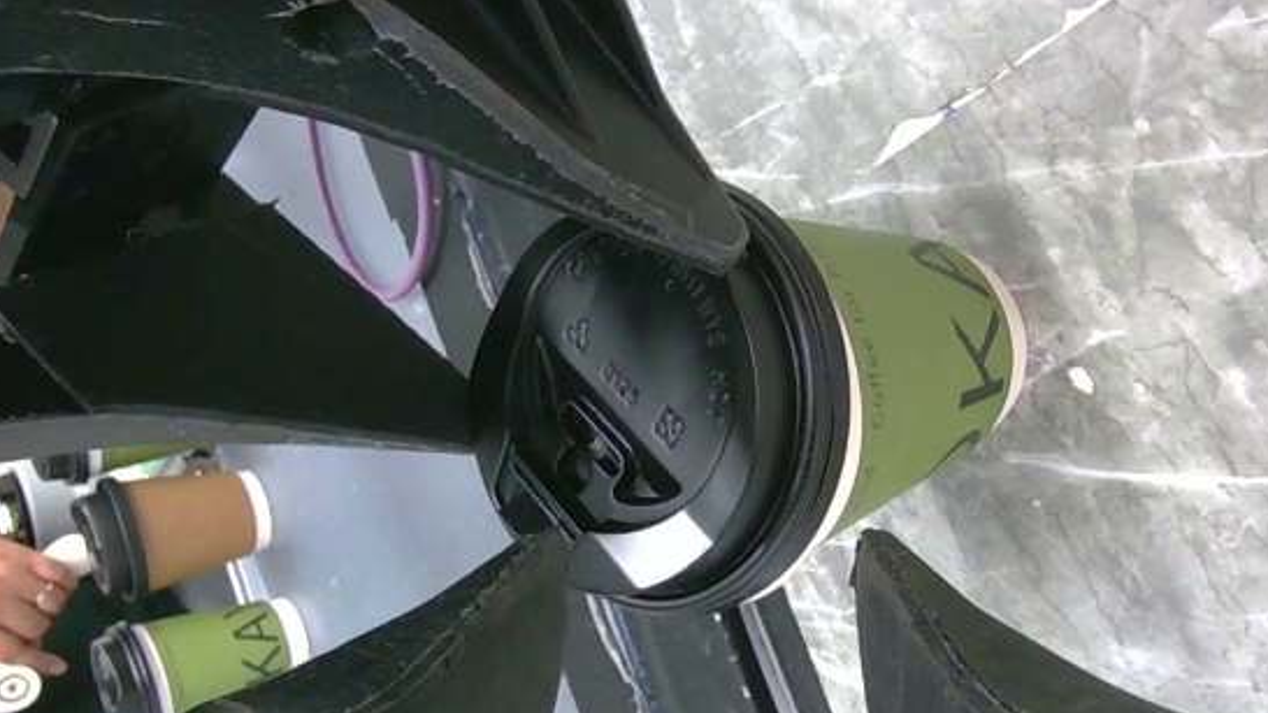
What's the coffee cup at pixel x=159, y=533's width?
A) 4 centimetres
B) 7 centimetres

B

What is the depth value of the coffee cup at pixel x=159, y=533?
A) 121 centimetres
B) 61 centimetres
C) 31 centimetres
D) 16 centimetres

B

